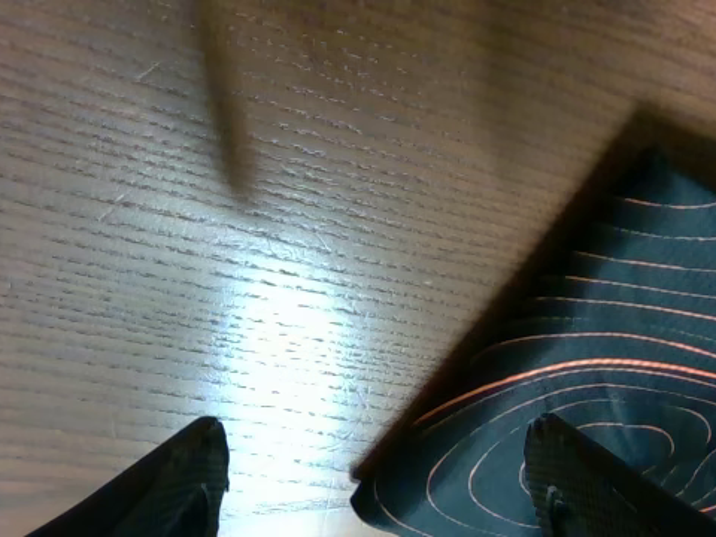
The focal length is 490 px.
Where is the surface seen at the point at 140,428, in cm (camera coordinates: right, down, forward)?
(-7.0, 5.2, 15.9)

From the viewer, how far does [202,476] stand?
0.09 meters

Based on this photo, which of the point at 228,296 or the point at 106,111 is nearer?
the point at 106,111

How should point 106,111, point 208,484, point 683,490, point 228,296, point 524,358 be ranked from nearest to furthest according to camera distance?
1. point 208,484
2. point 106,111
3. point 228,296
4. point 524,358
5. point 683,490

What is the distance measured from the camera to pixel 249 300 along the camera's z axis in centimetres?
14.2

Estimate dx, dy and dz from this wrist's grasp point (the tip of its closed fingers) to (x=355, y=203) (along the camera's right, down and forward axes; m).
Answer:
(-0.004, -0.051, 0.037)

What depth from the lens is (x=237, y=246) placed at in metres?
0.13

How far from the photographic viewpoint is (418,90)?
0.393 feet

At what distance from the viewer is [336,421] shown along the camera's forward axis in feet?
0.55

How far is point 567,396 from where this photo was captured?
16.6cm

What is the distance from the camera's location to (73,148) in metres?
0.12

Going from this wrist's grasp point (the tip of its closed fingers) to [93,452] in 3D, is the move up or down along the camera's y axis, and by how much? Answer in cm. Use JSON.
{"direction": "down", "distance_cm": 2.7}

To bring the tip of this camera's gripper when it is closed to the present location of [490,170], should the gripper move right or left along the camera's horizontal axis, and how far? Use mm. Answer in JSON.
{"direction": "right", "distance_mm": 33}

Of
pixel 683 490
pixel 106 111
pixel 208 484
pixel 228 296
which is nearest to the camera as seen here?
pixel 208 484

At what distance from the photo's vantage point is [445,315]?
153 millimetres

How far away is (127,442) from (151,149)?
9.9 cm

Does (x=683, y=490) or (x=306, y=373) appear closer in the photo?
(x=306, y=373)

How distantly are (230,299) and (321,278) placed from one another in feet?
0.09

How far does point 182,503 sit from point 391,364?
3.50 inches

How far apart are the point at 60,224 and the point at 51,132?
2.3 centimetres

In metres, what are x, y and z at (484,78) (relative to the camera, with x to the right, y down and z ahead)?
(0.032, -0.048, 0.120)

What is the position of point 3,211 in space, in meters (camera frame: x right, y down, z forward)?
(-0.087, -0.014, 0.122)

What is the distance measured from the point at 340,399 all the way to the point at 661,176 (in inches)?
4.75

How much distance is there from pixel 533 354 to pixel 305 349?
76 mm

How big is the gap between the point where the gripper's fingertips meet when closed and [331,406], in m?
0.07

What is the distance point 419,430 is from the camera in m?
0.17
